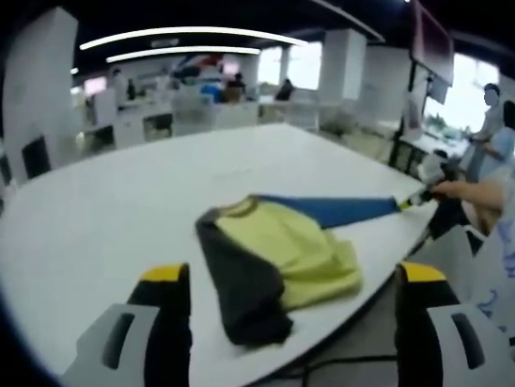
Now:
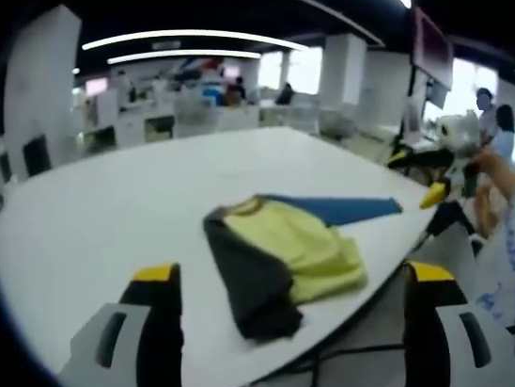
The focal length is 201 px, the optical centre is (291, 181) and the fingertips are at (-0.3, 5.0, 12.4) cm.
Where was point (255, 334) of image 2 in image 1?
[245, 340]
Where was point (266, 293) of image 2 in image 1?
[257, 298]
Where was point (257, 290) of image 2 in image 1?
[247, 295]
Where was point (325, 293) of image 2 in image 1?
[318, 299]
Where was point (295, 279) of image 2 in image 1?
[287, 284]
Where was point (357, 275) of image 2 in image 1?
[352, 280]
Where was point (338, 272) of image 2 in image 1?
[332, 277]
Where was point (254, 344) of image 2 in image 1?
[243, 350]
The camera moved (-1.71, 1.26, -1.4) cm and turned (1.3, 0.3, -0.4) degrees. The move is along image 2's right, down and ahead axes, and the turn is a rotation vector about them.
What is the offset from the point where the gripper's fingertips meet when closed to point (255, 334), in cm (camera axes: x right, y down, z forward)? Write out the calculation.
In image 1: (245, 340)
Lens distortion: too large to triangulate
Estimated depth ~ 21.4 cm
Right of the camera ~ -5.0 cm
Down from the camera ~ 20.9 cm
Offset = (right, down, depth) - fingertips = (-5.0, 20.9, 21.4) - (-0.3, 5.0, 12.4) = (-4.7, 15.9, 9.0) cm
Between the fingers? no
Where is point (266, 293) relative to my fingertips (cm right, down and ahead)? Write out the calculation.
In image 1: (257, 298)
Lens distortion: too large to triangulate
Estimated depth ~ 26.6 cm
Right of the camera ~ -3.8 cm
Down from the camera ~ 16.7 cm
Offset = (right, down, depth) - fingertips = (-3.8, 16.7, 26.6) - (-0.3, 5.0, 12.4) = (-3.5, 11.7, 14.2) cm
Between the fingers? no
